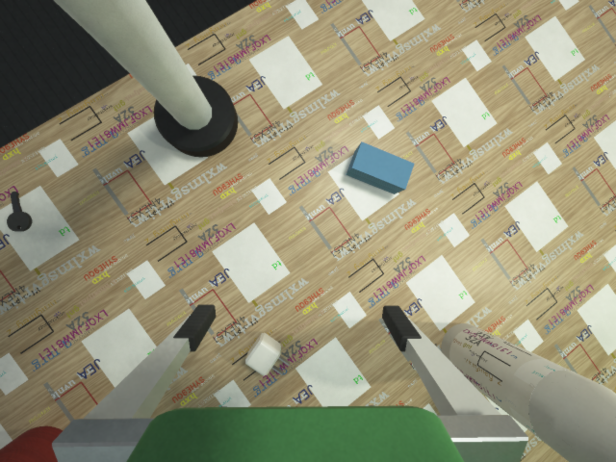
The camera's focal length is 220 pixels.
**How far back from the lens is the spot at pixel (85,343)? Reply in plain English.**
Relative to the camera, the spot at pixel (85,343) sits at a depth of 25.1 centimeters.

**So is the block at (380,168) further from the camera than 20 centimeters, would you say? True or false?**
true

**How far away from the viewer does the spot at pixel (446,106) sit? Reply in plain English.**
Along the camera's viewing axis, the spot at pixel (446,106) is 30.0 centimeters out.

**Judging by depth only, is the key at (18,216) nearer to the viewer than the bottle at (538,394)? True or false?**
false

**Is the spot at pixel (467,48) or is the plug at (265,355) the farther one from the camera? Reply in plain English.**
Of the two, the spot at pixel (467,48) and the plug at (265,355), the farther is the spot at pixel (467,48).

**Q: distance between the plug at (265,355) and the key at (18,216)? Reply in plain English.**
The actual distance between the plug at (265,355) and the key at (18,216) is close to 31.7 centimeters.

